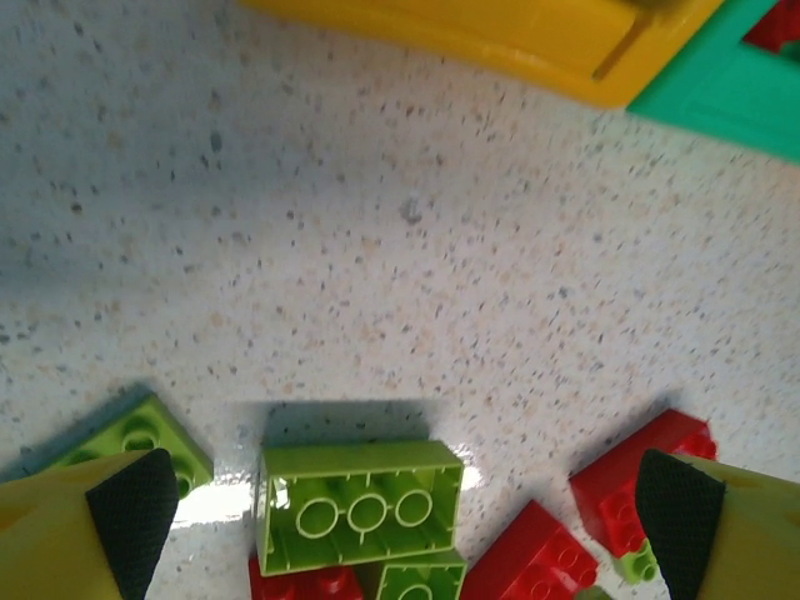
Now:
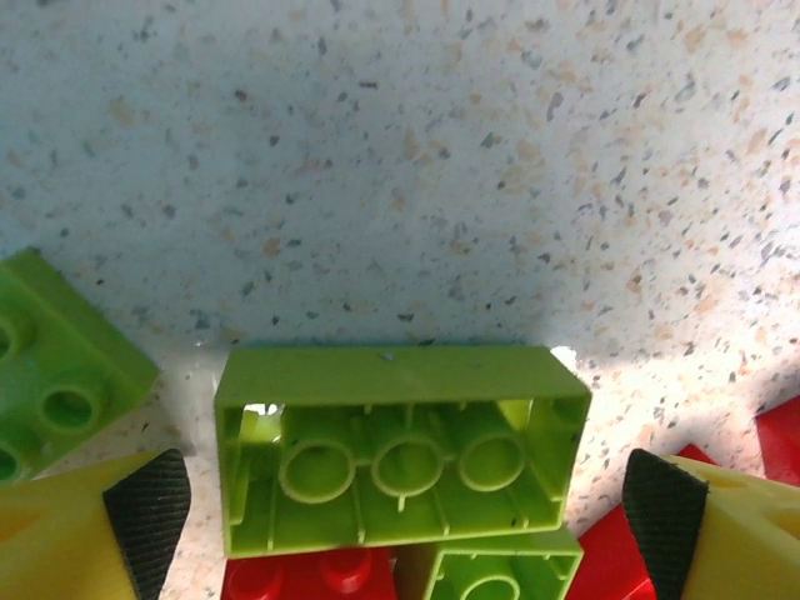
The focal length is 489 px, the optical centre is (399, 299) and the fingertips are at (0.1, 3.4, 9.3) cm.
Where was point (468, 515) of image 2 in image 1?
[400, 543]
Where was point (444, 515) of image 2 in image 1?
[386, 544]
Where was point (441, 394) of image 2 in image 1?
[385, 467]
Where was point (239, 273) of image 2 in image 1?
[268, 403]
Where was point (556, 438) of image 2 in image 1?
[447, 492]
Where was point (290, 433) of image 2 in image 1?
[302, 495]
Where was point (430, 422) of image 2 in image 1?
[378, 486]
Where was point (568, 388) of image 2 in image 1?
[453, 462]
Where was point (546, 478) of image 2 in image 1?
[443, 517]
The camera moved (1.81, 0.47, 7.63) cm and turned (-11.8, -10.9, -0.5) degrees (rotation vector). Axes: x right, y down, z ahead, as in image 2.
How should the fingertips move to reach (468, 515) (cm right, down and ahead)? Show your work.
Same point in image 1: (400, 543)
Lens distortion: small
Without the rotation = (400, 543) rotated by (11.8, 10.9, 0.5) degrees = (489, 431)
Shift in y = 431 - 515 = -84 px
Pixels from centre = 431 - 299 = 132 px
Depth = (focal length * move down - pixels from centre * move ahead) / shift = (489 * 0.47 - 132 * 7.63) / (-84) = (229.83 - 1007.16) / (-84) = -777.33 / (-84) = 9.3 cm
Right of the camera = (x - centre x) * depth / focal length = (468 - 399) * 9.3 / 489 = 1.3 cm
Down from the camera = (y - centre y) * depth / focal length = (515 - 299) * 9.3 / 489 = 4.1 cm
From the fingertips = (right, down, depth) - fingertips = (1.3, 4.1, 9.3) - (0.1, 3.4, 9.3) = (1.2, 0.7, 0.0) cm
Would the fingertips close on that exact spot? yes
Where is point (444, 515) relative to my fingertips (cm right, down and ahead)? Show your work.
Same point in image 1: (386, 544)
Lens distortion: small
Without the rotation = (386, 544) rotated by (11.8, 10.9, 0.5) degrees = (476, 431)
Shift in y = 431 - 515 = -84 px
Pixels from centre = 431 - 299 = 132 px
Depth = (focal length * move down - pixels from centre * move ahead) / shift = (489 * 0.47 - 132 * 7.63) / (-84) = (229.83 - 1007.16) / (-84) = -777.33 / (-84) = 9.3 cm
Right of the camera = (x - centre x) * depth / focal length = (444 - 399) * 9.3 / 489 = 0.9 cm
Down from the camera = (y - centre y) * depth / focal length = (515 - 299) * 9.3 / 489 = 4.1 cm
From the fingertips = (right, down, depth) - fingertips = (0.9, 4.1, 9.3) - (0.1, 3.4, 9.3) = (0.8, 0.7, 0.0) cm
Would the fingertips close on that exact spot? yes
